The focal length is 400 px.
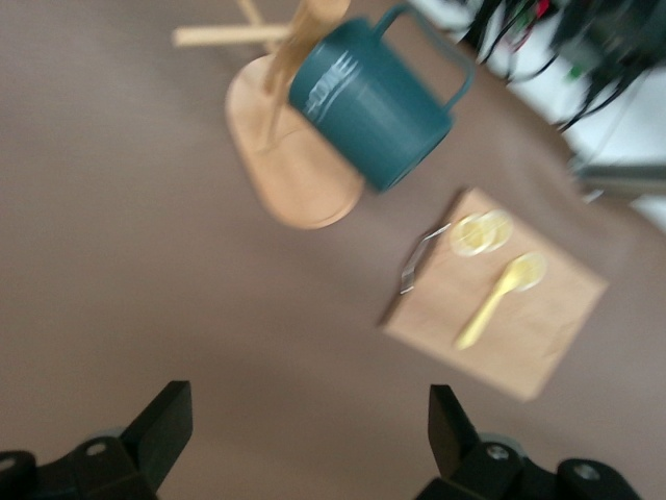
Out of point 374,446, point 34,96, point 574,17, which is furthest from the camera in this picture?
point 374,446

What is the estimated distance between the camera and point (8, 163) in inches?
17.19

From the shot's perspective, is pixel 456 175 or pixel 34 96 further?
pixel 456 175

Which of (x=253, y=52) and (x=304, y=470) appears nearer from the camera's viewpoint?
(x=253, y=52)

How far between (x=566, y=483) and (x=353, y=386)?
54.5 cm

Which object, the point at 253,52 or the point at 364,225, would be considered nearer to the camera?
the point at 253,52

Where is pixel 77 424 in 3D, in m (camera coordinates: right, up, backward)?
(-0.334, -0.219, -0.516)

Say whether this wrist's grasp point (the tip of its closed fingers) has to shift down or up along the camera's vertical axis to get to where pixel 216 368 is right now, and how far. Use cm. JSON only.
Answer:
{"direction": "down", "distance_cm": 9.4}

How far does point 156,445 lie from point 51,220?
443 millimetres

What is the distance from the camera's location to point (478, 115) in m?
0.573

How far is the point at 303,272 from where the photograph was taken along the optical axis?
556mm

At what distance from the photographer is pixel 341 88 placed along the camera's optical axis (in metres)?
0.294

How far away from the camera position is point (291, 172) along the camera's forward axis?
0.513m

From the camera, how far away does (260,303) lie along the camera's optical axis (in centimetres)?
54.9

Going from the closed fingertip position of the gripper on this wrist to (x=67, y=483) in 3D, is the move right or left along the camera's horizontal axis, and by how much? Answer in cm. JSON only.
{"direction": "left", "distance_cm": 5.5}

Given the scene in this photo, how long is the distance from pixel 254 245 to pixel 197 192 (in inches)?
3.82

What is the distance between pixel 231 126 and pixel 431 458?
0.619 meters

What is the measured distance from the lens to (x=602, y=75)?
0.589 m

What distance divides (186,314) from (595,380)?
0.746m

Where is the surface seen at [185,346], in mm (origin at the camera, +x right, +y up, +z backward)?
(-199, -122, -533)

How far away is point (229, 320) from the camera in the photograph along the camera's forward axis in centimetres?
54.2

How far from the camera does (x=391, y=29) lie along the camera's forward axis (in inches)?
20.42

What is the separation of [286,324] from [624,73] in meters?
0.580

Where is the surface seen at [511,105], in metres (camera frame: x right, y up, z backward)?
(0.254, 0.215, -0.580)

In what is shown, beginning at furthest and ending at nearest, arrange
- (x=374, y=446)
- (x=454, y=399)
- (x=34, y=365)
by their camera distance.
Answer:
1. (x=374, y=446)
2. (x=34, y=365)
3. (x=454, y=399)

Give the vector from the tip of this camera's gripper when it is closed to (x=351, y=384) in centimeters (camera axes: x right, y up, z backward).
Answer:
(3.3, -13.7, -45.1)

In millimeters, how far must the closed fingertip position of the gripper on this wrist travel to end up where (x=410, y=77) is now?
256
